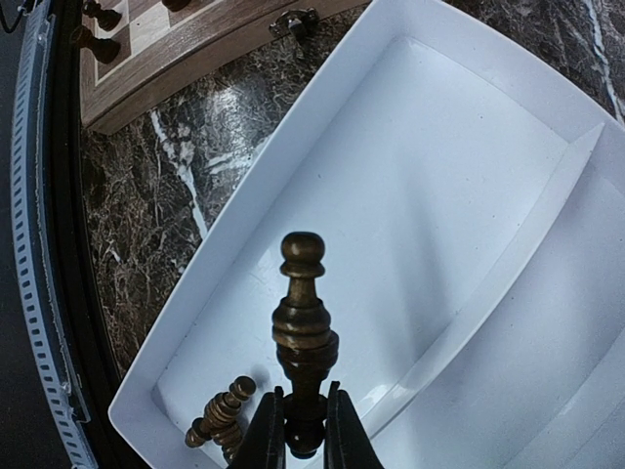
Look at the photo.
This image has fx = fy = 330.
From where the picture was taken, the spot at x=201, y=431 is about 158 mm away.
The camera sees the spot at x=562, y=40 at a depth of 118 mm.
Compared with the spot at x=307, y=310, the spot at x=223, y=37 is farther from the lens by 72 mm.
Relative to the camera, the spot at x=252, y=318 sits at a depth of 161 mm.
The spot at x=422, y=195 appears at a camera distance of 139 mm.
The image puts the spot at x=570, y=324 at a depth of 116 mm.
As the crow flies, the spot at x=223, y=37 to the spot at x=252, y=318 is 144 mm.
